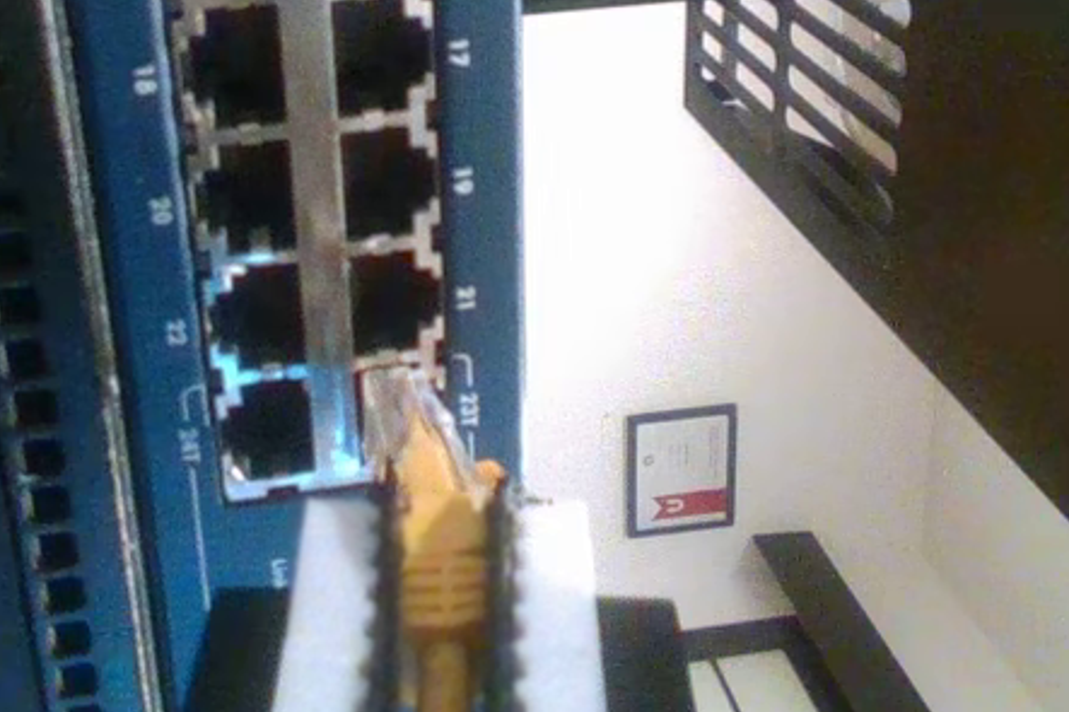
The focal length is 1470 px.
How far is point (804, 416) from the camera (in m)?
4.105
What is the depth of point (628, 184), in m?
3.616
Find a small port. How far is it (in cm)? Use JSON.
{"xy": [389, 177], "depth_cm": 15.2}
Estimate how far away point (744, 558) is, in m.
4.322
